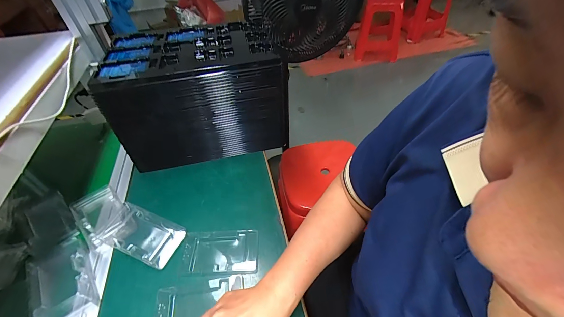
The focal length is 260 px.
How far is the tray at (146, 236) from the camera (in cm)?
46.0
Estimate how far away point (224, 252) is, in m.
0.441
